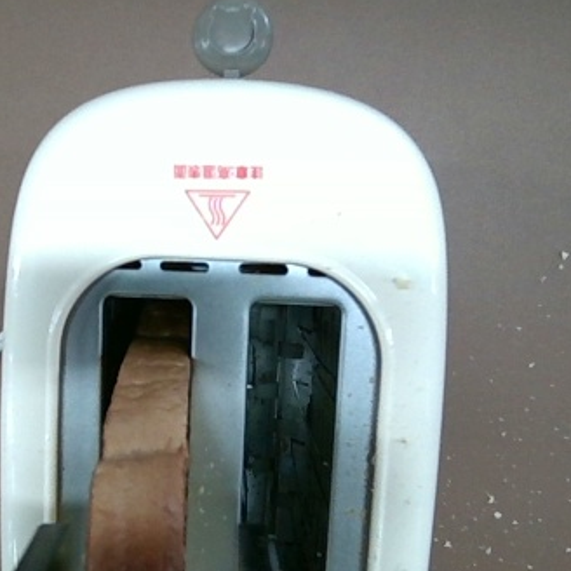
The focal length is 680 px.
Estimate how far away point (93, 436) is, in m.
0.19
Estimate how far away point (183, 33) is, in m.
0.33
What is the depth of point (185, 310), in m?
0.20
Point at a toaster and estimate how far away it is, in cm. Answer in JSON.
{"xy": [218, 507], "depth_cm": 19.5}
